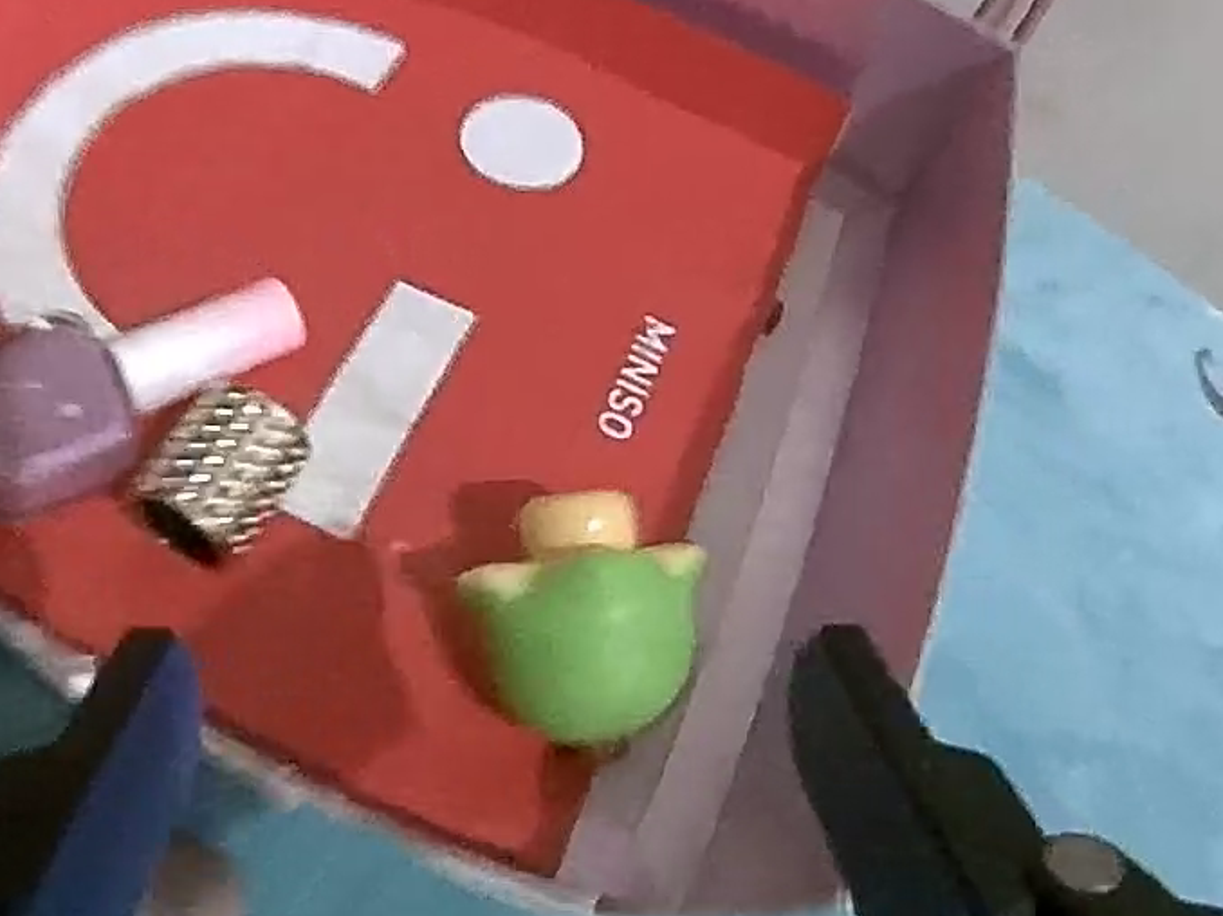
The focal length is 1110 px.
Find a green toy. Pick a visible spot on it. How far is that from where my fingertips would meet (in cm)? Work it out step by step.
Where the fingertips would meet: pixel (500, 665), depth ≈ 12.9 cm
Green toy: pixel (592, 621), depth ≈ 19.1 cm
Ahead = object depth - fingertip depth = 19.1 - 12.9 = 6.2 cm
Right of the fingertips ≈ 1.7 cm
Down from the fingertips ≈ 0.9 cm
Straight-line distance = sqrt(ahead^2 + right^2 + down^2) = sqrt(6.2^2 + 1.7^2 + 0.9^2) = 6.5 cm
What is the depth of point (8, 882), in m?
0.071
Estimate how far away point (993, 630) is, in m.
0.244
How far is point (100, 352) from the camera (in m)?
0.213
